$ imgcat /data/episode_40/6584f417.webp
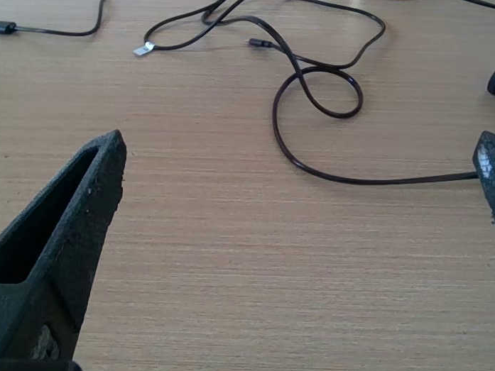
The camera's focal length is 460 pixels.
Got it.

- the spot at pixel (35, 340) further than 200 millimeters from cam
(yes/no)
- no
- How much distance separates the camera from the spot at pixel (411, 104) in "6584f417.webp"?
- ~353 millimeters
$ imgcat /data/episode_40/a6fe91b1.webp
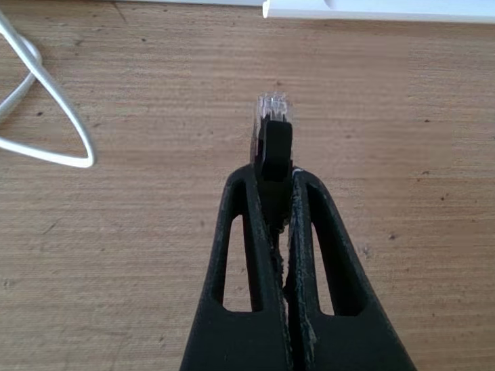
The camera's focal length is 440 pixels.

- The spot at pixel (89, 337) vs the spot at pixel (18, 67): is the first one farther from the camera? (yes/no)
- no
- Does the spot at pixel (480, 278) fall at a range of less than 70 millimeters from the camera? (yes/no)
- no
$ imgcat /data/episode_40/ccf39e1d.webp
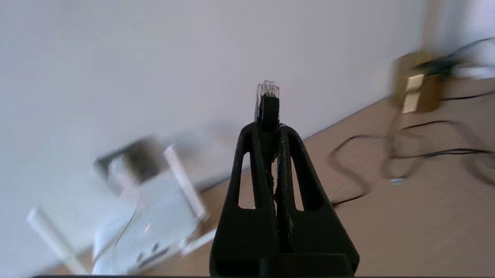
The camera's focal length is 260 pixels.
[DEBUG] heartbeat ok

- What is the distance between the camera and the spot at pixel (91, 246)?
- ~517 millimeters
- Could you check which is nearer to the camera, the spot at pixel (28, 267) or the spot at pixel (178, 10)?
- the spot at pixel (178, 10)
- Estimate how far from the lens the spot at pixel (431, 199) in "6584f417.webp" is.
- ~294 millimeters
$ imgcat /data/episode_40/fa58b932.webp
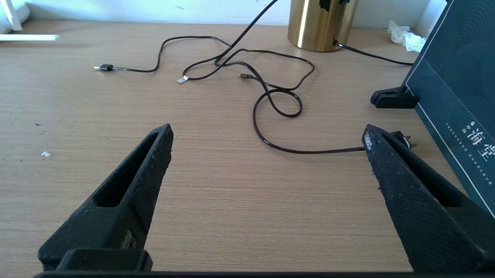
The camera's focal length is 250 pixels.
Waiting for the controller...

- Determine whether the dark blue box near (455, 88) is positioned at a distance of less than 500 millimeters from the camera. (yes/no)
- yes
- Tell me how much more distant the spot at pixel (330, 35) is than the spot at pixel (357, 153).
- ~136 millimeters
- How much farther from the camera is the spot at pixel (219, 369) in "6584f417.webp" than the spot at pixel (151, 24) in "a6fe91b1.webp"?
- 34 millimeters
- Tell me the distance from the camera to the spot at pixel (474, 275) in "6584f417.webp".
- ~259 millimeters
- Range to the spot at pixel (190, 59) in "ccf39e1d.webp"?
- ~449 millimeters
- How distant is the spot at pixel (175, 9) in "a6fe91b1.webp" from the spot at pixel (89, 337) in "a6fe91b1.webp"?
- ~146 millimeters
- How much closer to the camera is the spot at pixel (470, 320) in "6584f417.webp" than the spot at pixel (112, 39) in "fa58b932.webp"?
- 252 millimeters
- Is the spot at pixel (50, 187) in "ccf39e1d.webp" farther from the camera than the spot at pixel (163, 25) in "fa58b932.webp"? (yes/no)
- no
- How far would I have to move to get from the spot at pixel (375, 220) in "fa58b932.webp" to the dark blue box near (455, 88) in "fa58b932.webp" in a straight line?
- ~191 millimeters
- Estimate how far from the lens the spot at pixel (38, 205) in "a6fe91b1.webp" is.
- ~152 millimeters
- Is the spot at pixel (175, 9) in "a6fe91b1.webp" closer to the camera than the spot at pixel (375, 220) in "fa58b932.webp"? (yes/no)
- yes
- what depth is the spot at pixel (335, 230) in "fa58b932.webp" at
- ~241 millimeters
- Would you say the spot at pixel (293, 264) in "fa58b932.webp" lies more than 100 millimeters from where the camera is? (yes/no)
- yes
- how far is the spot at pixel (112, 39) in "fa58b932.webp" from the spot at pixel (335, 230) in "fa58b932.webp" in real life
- ~528 millimeters
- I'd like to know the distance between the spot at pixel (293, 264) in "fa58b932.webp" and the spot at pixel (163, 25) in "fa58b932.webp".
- ~534 millimeters
